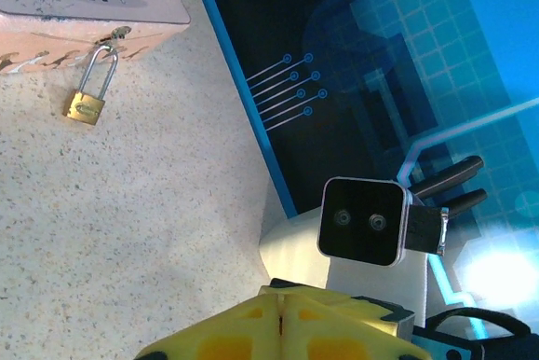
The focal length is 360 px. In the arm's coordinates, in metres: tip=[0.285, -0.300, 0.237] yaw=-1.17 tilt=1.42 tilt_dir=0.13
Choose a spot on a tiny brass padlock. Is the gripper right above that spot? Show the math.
Tiny brass padlock: pixel (86, 107)
Going straight down, the gripper lands: left of the picture
Error right in the picture ≈ -0.014 m (measured in the arm's xy plane; from this camera angle, the point appears right of the landing spot)
Error up in the picture ≈ 0.234 m
Picture right, in the arm's axes = (cos(yaw), sin(yaw)) = (cos(-1.17), sin(-1.17)) = (0.390, -0.921)
Picture up, in the arm's axes = (-sin(yaw), cos(yaw)) = (0.921, 0.390)
Move = error right · picture right + error up · picture up = -0.014 · (0.390, -0.921) + 0.234 · (0.921, 0.390) = (0.210, 0.104) m
Goal = tip + move = (0.285, -0.300) + (0.210, 0.104) = (0.495, -0.196) m
Length of the move = √(0.210² + 0.104²) = 0.234 m
Lined up (within 0.02 m)? 0.234 ≥ 0.02, so no
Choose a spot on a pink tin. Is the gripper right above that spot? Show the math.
Pink tin: pixel (73, 10)
Going straight down, the gripper lands: left of the picture
Error right in the picture ≈ -0.075 m (measured in the arm's xy plane; from this camera angle, the point appears right of the landing spot)
Error up in the picture ≈ 0.227 m
Picture right, in the arm's axes = (cos(yaw), sin(yaw)) = (cos(-1.17), sin(-1.17)) = (0.390, -0.921)
Picture up, in the arm's axes = (-sin(yaw), cos(yaw)) = (0.921, 0.390)
Move = error right · picture right + error up · picture up = -0.075 · (0.390, -0.921) + 0.227 · (0.921, 0.390) = (0.180, 0.158) m
Goal = tip + move = (0.285, -0.300) + (0.180, 0.158) = (0.465, -0.142) m
Length of the move = √(0.180² + 0.158²) = 0.240 m
Lined up (within 0.02 m)? 0.240 ≥ 0.02, so no
